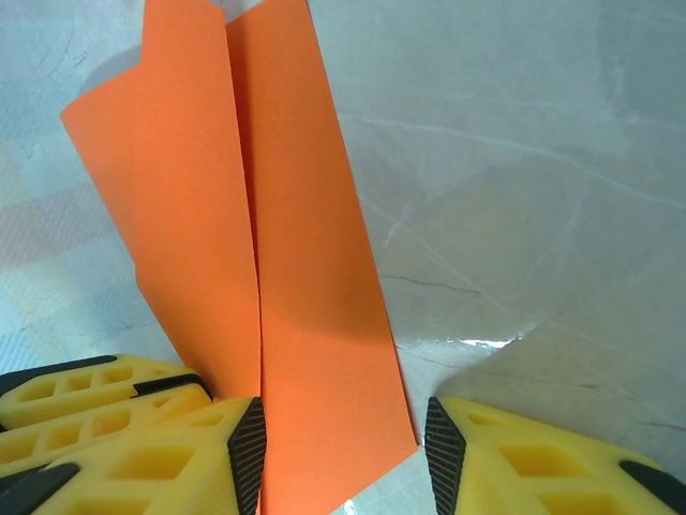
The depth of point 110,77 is 0.115 m.
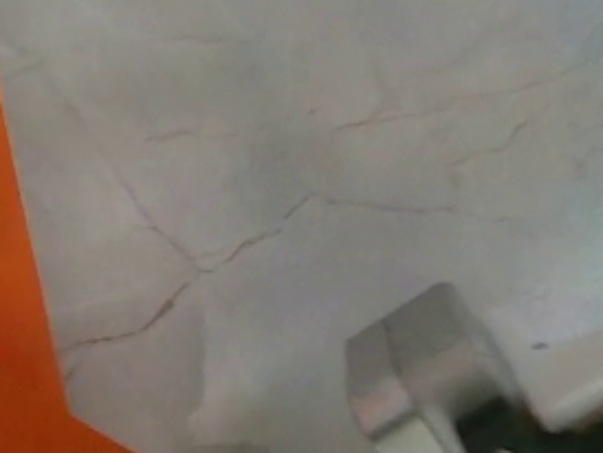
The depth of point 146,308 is 0.156 m.
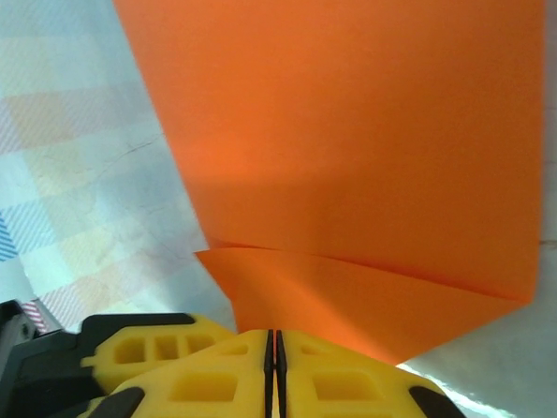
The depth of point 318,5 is 0.075 m.
